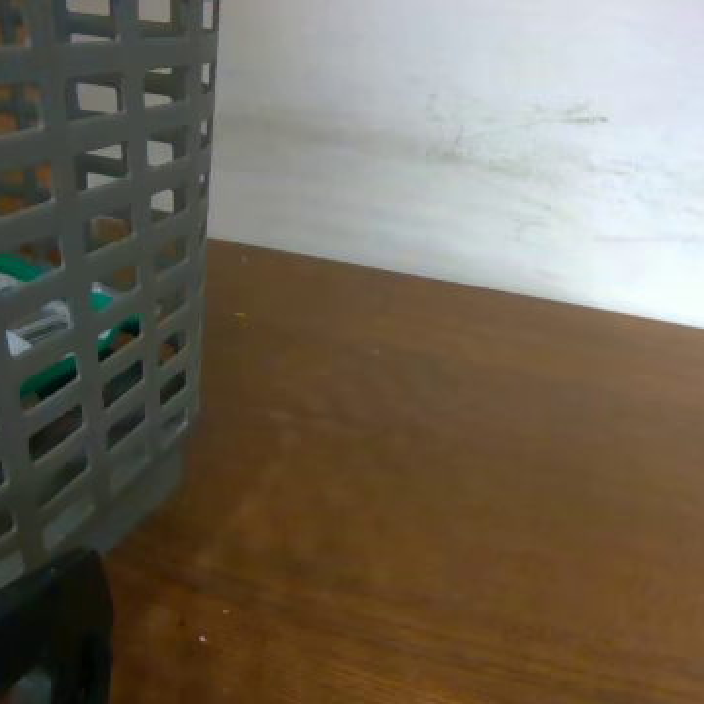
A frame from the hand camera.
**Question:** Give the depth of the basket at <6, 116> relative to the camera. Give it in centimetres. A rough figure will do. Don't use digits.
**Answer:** Thirty-five centimetres.

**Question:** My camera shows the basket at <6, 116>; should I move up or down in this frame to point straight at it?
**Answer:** Up.

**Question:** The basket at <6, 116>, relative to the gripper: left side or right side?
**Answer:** Left.

